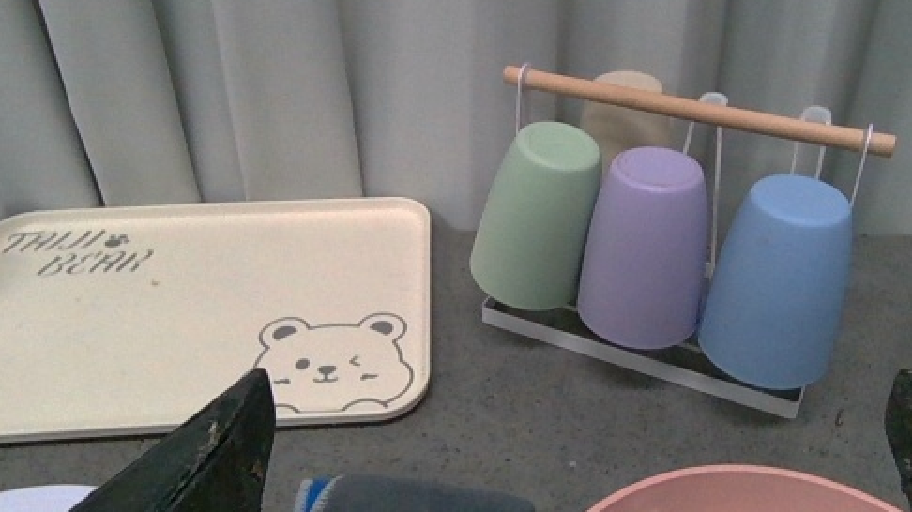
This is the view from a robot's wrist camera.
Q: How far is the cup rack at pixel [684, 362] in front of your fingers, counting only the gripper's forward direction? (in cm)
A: That'd be 31.1 centimetres.
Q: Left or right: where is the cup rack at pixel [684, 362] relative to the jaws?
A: My answer: right.
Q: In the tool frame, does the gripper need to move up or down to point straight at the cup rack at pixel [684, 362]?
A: Move the gripper down.
